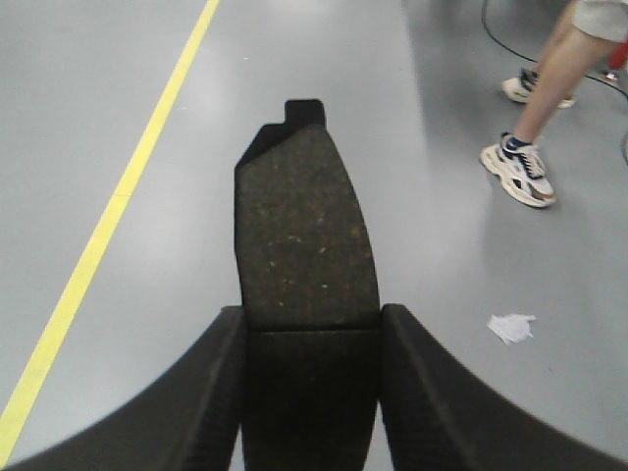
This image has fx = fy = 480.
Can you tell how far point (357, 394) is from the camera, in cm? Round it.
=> Roughly 12 cm
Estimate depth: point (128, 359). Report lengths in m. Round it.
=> Roughly 1.17 m
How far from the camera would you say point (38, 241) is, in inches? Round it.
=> Roughly 54 in
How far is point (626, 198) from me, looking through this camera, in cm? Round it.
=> Roughly 168 cm
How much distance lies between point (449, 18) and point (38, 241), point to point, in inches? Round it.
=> Roughly 87 in
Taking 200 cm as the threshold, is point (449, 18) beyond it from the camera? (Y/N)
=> Y
